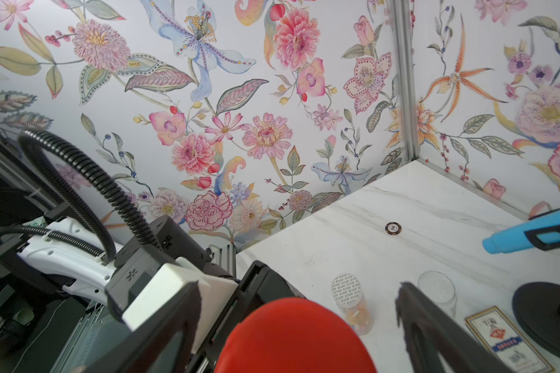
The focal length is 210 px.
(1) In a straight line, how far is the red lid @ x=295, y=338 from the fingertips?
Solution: 1.7 centimeters from the fingertips.
